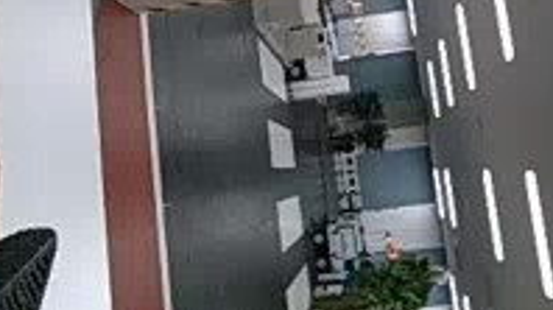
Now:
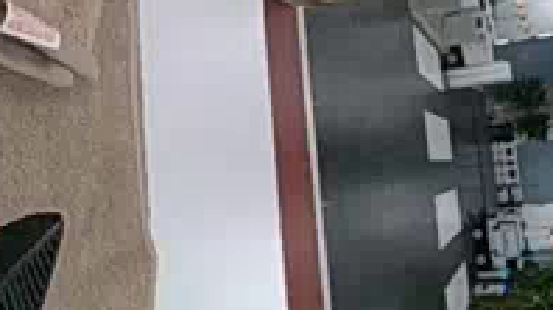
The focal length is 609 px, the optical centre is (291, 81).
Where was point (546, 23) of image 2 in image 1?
[382, 41]
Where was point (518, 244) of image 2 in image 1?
[355, 246]
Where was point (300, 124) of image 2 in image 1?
[142, 128]
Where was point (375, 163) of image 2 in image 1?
[218, 169]
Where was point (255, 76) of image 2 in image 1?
[81, 44]
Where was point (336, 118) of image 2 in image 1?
[179, 127]
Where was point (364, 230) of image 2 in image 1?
[206, 233]
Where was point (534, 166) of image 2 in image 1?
[372, 174]
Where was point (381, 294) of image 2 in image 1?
[223, 295]
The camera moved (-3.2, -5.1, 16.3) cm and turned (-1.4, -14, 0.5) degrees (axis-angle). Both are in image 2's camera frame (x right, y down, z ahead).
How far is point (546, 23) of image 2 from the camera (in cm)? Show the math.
Same point in image 1: (382, 41)
Lens distortion: small
Without the rotation = (382, 41) rotated by (1.4, 14, -0.5) degrees = (543, 21)
Shift in x = 543 - 546 = -3 px, too small to triangulate
Depth by eye ≈ 990.5 cm
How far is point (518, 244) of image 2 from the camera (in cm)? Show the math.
Same point in image 1: (355, 246)
Lens distortion: small
Without the rotation = (355, 246) rotated by (1.4, 14, -0.5) degrees = (513, 238)
Shift in y = 238 - 244 = -6 px, too small to triangulate
Depth by eye ≈ 907.8 cm
